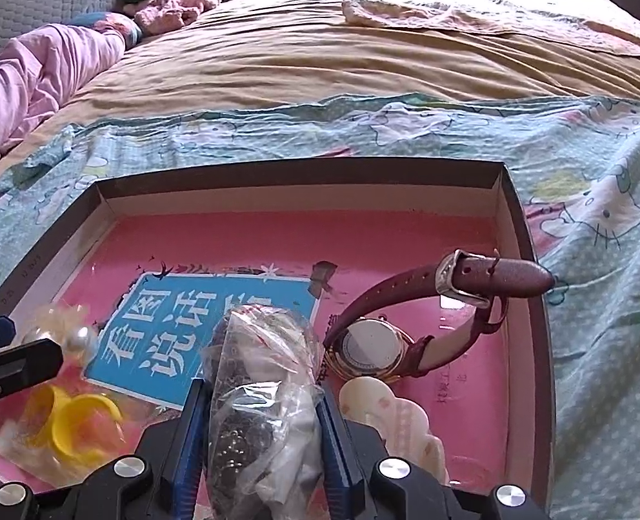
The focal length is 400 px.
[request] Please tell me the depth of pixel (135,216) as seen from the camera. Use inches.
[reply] 11.7 in
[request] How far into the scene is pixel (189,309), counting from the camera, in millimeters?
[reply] 208 mm
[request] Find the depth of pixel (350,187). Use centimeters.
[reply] 24.1 cm
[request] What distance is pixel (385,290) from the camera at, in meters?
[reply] 0.134 m
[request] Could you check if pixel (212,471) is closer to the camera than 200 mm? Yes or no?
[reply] Yes
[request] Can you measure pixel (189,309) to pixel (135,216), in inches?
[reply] 5.2 in
